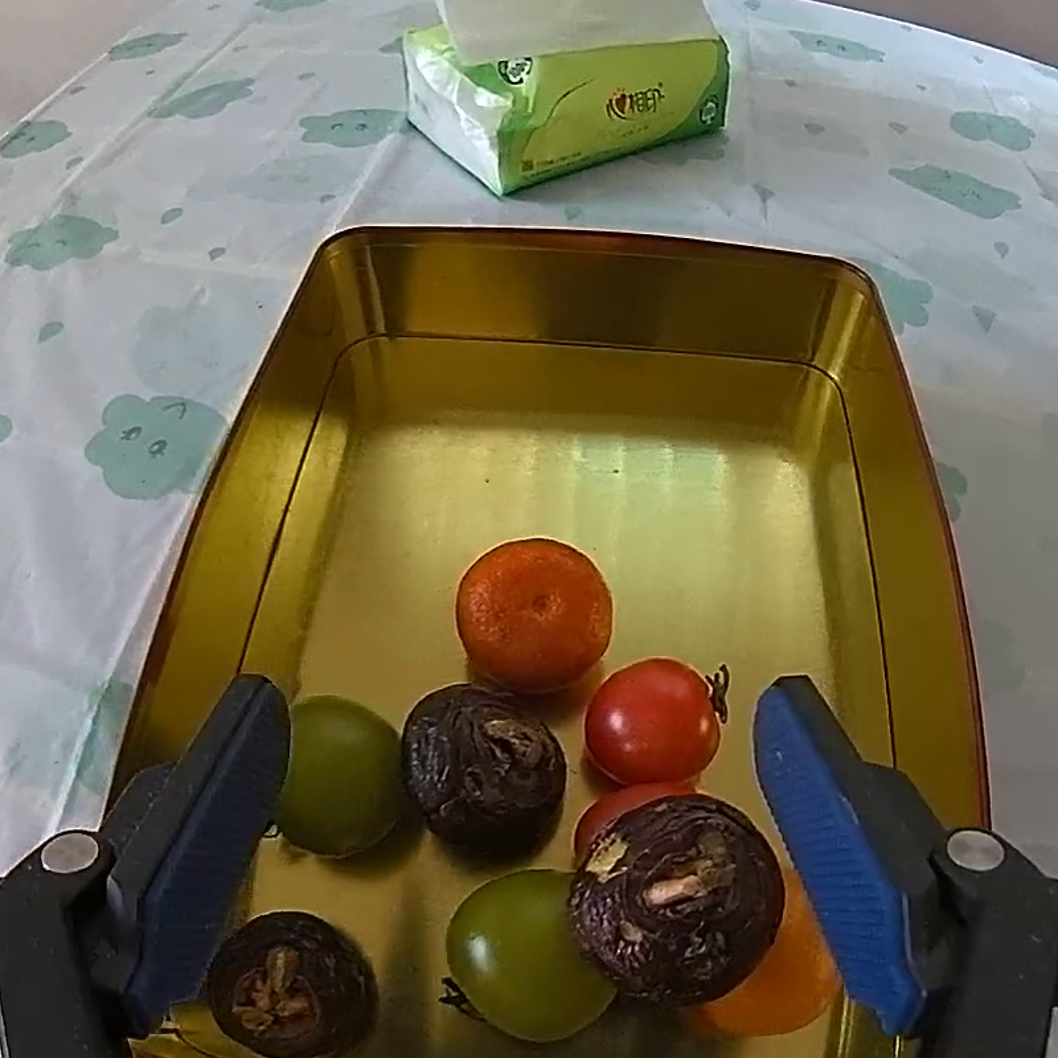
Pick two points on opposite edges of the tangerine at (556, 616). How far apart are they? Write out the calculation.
Real span ≈ 3.8 cm
Endpoints: (455, 616), (612, 616)
Apparent span = 612 − 455 = 157 px
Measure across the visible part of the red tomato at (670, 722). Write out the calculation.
Real span ≈ 3.2 cm
Endpoints: (583, 722), (721, 722)
Apparent span = 721 − 583 = 138 px
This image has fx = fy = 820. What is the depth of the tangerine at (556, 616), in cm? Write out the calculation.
Depth = focal length × real span / apparent span = 820 × 3.8 / 157 = 19.8 cm
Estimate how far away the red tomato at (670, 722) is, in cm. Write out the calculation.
Depth = focal length × real span / apparent span = 820 × 3.2 / 138 = 19.0 cm
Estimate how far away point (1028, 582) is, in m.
0.221
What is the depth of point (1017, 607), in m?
0.215
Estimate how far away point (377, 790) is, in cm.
16.4
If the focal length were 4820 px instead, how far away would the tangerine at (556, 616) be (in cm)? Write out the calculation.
Depth = focal length × real span / apparent span = 4820 × 3.8 / 157 = 116.7 cm
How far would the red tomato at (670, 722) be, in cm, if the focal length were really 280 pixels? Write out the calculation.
Depth = focal length × real span / apparent span = 280 × 3.2 / 138 = 6.5 cm
